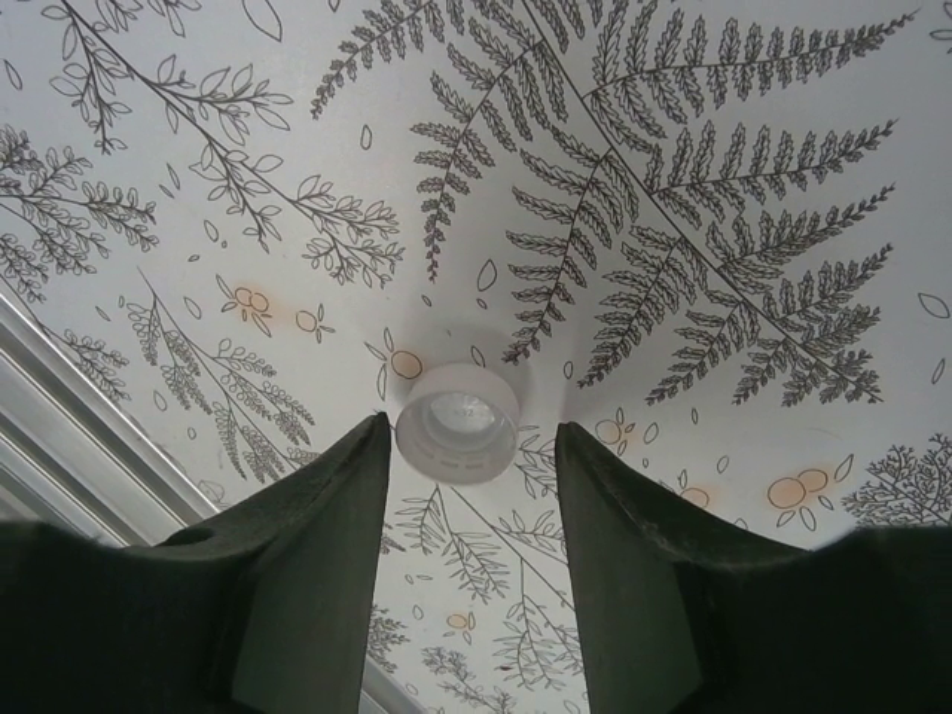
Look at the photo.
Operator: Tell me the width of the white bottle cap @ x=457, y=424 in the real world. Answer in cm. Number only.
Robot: 3.1
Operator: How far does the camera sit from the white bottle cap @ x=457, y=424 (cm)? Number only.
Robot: 15.6
